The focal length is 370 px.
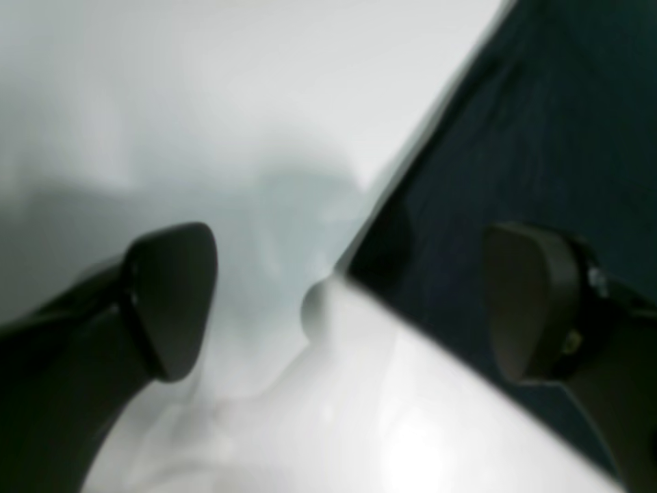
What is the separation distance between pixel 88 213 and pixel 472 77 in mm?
166

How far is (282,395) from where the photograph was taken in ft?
0.42

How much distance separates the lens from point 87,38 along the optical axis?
0.424ft

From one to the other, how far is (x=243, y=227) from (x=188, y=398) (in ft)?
0.19

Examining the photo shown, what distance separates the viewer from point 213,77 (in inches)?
5.42

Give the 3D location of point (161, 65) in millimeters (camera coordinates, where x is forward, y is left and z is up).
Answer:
(134, 58, 63)

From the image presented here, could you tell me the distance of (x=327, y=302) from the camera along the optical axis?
13.8 centimetres

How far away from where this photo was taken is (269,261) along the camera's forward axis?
0.436ft

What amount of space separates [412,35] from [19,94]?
0.487 ft

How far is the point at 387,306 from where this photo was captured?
0.14 meters

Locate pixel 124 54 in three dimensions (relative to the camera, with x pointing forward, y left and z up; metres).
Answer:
(0.131, 0.069, 0.065)

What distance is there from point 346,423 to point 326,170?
93 millimetres

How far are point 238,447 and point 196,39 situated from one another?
0.14 m

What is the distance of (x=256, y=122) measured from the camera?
0.14 metres

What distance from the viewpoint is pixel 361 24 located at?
0.520 feet

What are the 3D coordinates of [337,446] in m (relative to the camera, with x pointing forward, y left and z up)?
(0.129, -0.003, -0.070)

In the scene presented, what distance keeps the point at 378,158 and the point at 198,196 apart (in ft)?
0.23

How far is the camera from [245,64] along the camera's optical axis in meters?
0.14
